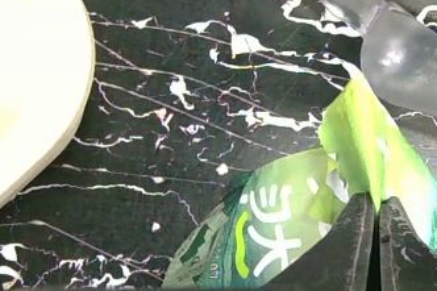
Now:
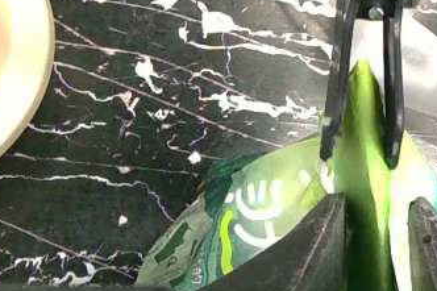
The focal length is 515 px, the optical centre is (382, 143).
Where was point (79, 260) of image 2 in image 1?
[116, 262]
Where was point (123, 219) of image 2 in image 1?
[156, 225]
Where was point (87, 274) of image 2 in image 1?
[123, 276]
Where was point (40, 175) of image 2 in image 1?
[83, 185]
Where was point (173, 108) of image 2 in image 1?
[203, 123]
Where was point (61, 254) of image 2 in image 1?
[100, 257]
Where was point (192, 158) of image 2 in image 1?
[220, 170]
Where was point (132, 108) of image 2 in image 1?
[166, 123]
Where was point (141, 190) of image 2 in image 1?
[173, 199]
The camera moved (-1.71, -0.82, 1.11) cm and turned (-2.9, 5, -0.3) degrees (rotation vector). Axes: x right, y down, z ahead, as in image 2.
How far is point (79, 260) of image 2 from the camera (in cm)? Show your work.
Same point in image 1: (116, 262)
Lens distortion: small
Corrected for the turn = (116, 262) rotated by (2.9, -5, 0.3) degrees = (59, 239)
Disparity in y = 239 − 260 = -21 px
Pixels from centre = 239 − 143 = 96 px
Depth = (focal length × move down − pixels from centre × move ahead) ÷ disparity = (515 × (-0.82) − 96 × 1.11) ÷ (-21) = (-422.3 − 106.56) ÷ (-21) = -528.86 ÷ (-21) = 25.2 cm
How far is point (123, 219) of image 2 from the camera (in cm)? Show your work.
Same point in image 1: (156, 225)
Lens distortion: small
Corrected for the turn = (156, 225) rotated by (2.9, -5, 0.3) degrees = (102, 200)
Disparity in x = 102 − 123 = -21 px
Pixels from centre = 102 − 382 = -280 px
Depth = (focal length × move right − pixels from centre × move ahead) ÷ disparity = (515 × (-1.71) − (-280) × 1.11) ÷ (-21) = (-880.65 − (-310.8)) ÷ (-21) = -569.85 ÷ (-21) = 27.1 cm
